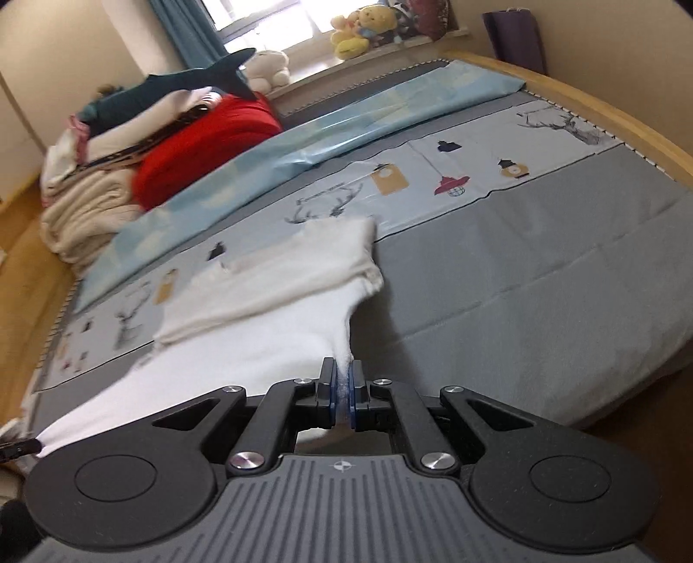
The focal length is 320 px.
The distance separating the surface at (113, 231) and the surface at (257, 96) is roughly 31.2 inches.
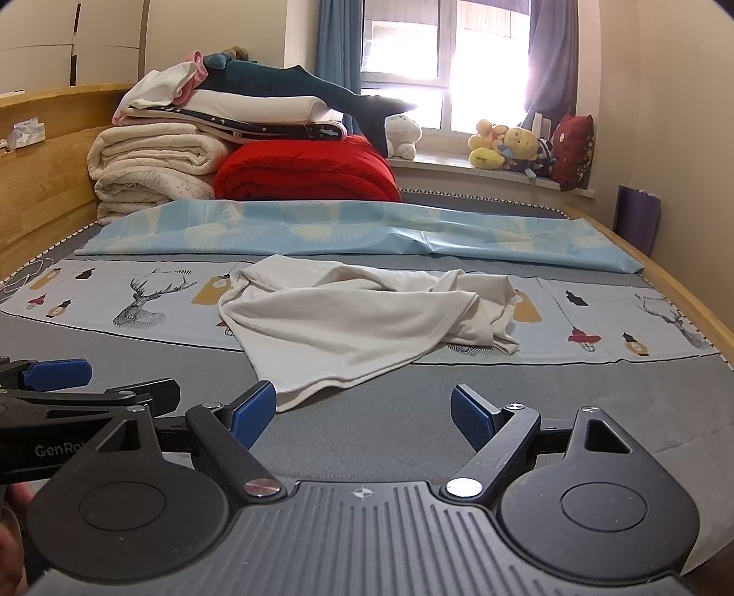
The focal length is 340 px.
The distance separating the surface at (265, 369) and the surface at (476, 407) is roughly 15.6 inches.
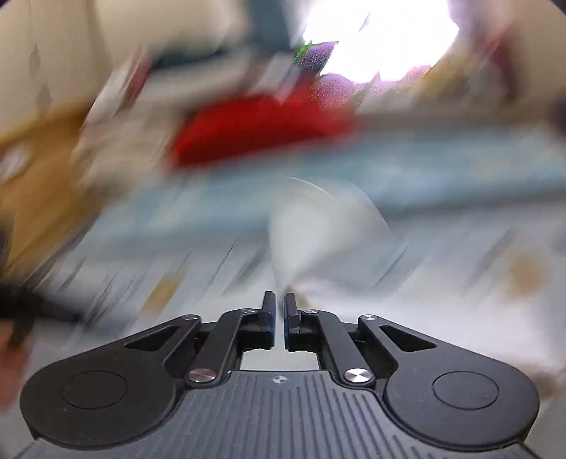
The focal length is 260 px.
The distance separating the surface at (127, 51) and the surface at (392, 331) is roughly 68.2 inches.
